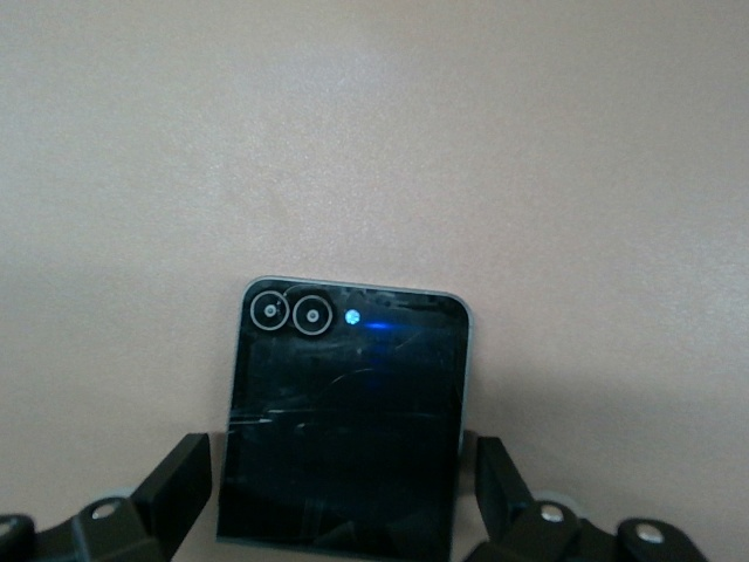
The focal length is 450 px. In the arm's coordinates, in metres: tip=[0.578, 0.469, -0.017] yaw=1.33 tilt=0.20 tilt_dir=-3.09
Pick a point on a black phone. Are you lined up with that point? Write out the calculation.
Black phone: pixel (342, 416)
Where the gripper would land: (347, 447)
Offset right in the image ~ 0.001 m
Offset up in the image ~ 0.016 m
Image right, in the arm's axes = (cos(yaw), sin(yaw)) = (cos(1.33), sin(1.33)) = (0.238, 0.971)
Image up, in the arm's axes = (-sin(yaw), cos(yaw)) = (-0.971, 0.238)
Move = offset right * image right + offset up * image up = 0.001 * (0.238, 0.971) + 0.016 * (-0.971, 0.238) = (-0.015, 0.005) m
Goal = tip + move = (0.578, 0.469) + (-0.015, 0.005) = (0.563, 0.474) m
Length of the move = sqrt((-0.015)**2 + 0.005**2) = 0.016 m
Lined up (within 0.02 m)? 0.016 < 0.02, so yes
